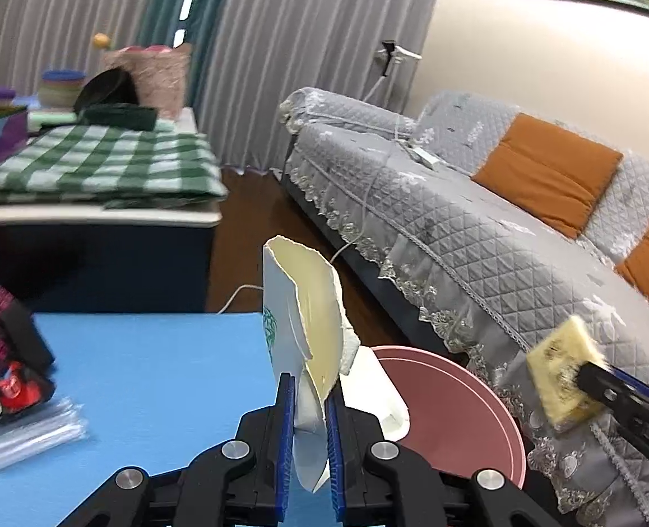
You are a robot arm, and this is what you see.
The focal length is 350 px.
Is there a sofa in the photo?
Yes, there is.

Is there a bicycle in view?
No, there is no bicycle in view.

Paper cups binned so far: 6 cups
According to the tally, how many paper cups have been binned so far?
6 cups

Which one's nearer, pixel (223, 492) or pixel (546, 204)?
pixel (223, 492)

Judging by depth only, is the blue-covered table at (154, 381) nearer to the viewer than the grey quilted sofa cover at (480, 246)? True or false?
True

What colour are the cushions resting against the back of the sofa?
The cushions are orange-brown.

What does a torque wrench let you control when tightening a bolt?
It lets you control how much twisting force is applied to the bolt.

